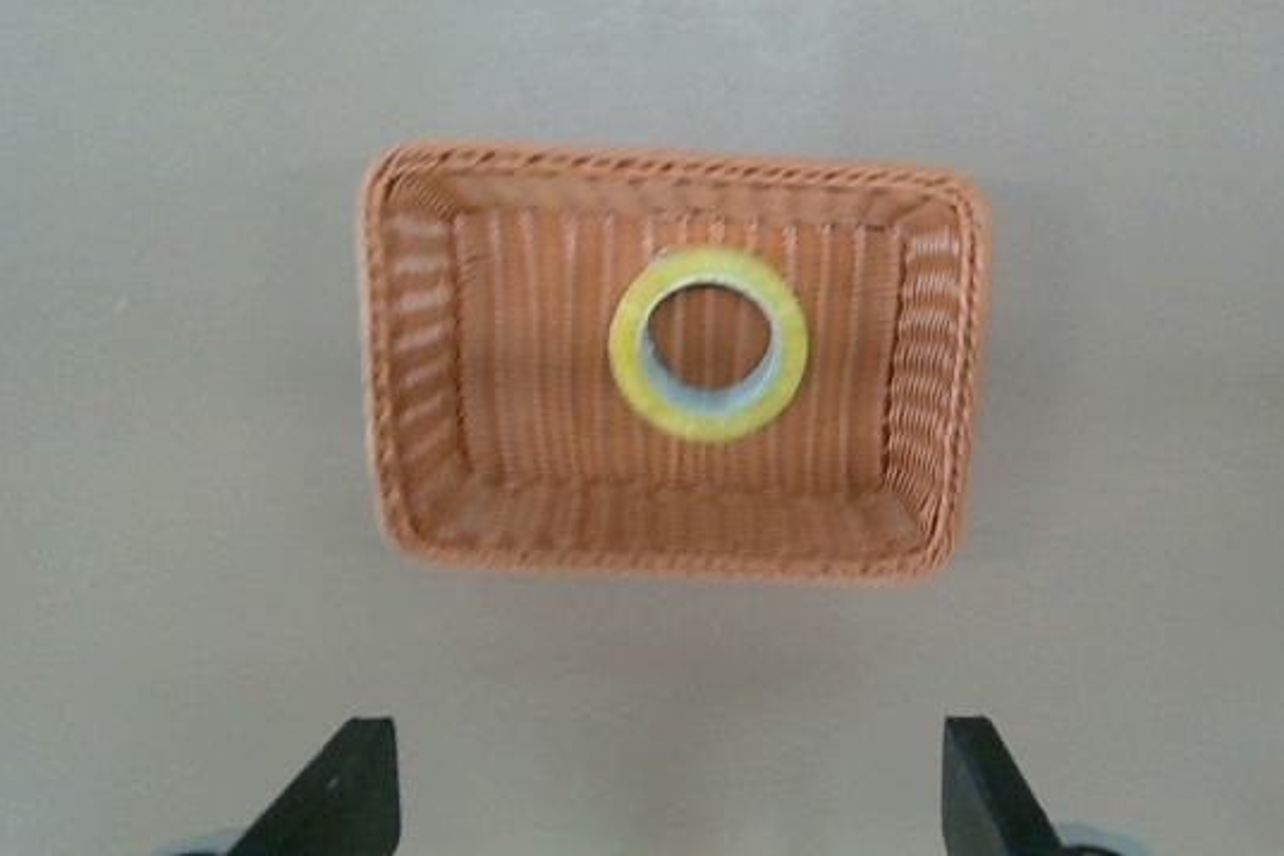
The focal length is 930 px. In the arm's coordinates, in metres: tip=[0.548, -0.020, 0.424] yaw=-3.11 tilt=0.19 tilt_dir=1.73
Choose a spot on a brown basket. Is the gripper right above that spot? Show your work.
Brown basket: at (515, 460)
Spot straight below the gripper: (697, 304)
Error right in the image ≈ -0.120 m
Error up in the image ≈ -0.097 m
Image right, in the arm's axes = (cos(yaw), sin(yaw)) = (cos(-3.11), sin(-3.11)) = (-1.000, -0.032)
Image up, in the arm's axes = (-sin(yaw), cos(yaw)) = (0.032, -1.000)
Move = error right × image right + error up × image up = -0.120 × (-1.000, -0.032) + (-0.097) × (0.032, -1.000) = (0.117, 0.101) m
Target = tip + move = (0.548, -0.020) + (0.117, 0.101) = (0.665, 0.081) m
Distance to move = √(0.117² + 0.101²) = 0.155 m
Lined up (within 0.02 m)? 0.155 ≥ 0.02, so no
